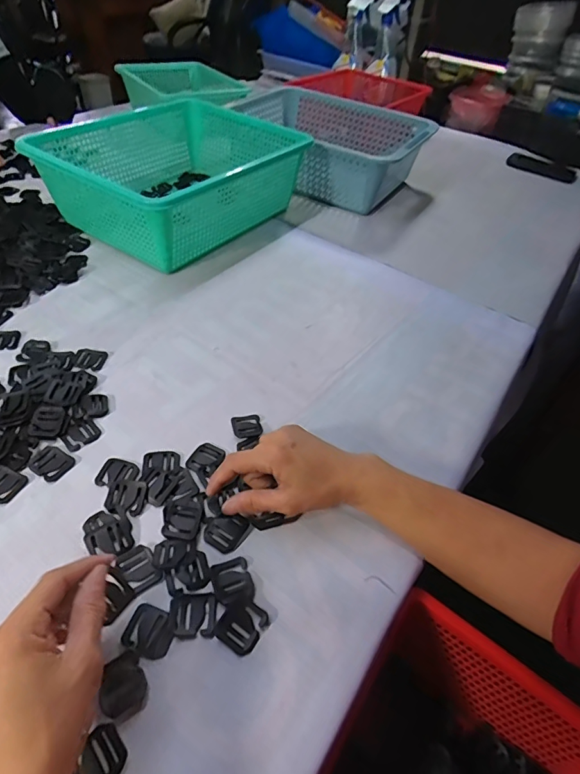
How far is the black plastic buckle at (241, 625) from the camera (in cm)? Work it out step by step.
Edge pixels: (255, 603), (227, 647)
Actual span: about 3.9 cm
Span in the image = sqrt((255 - 227)^2 + (647 - 603)^2) = 52 px
Focal length: about 440 px
Depth = focal length * actual span / span in the image = 440 * 3.9 / 52 = 33.0 cm
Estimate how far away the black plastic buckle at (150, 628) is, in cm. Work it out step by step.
Edge pixels: (163, 610), (140, 657)
Actual span: about 3.9 cm
Span in the image = sqrt((163 - 140)^2 + (657 - 610)^2) = 52 px
Depth = focal length * actual span / span in the image = 440 * 3.9 / 52 = 33.0 cm
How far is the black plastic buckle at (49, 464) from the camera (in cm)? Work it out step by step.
Edge pixels: (35, 452), (66, 473)
Actual span: about 3.5 cm
Span in the image = sqrt((66 - 35)^2 + (473 - 452)^2) = 37 px
Depth = focal length * actual span / span in the image = 440 * 3.5 / 37 = 41.6 cm
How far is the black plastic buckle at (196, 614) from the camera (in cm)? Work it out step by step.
Edge pixels: (170, 616), (216, 616)
Actual span: about 3.5 cm
Span in the image = 216 - 170 = 46 px
Depth = focal length * actual span / span in the image = 440 * 3.5 / 46 = 33.5 cm
